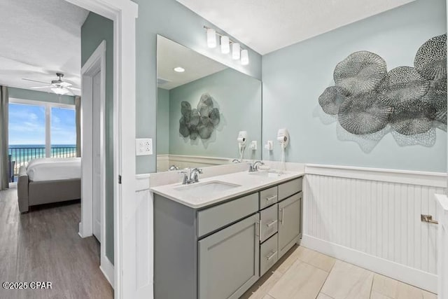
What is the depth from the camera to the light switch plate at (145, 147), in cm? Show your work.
Opposite edges: (144, 138), (144, 155)
Physical size across the view ~ 12.6 cm
Apparent size = 155 - 138 = 17 px
Focal length ~ 200 px
Depth = focal length * physical size / apparent size = 200 * 12.6 / 17 = 148.2 cm
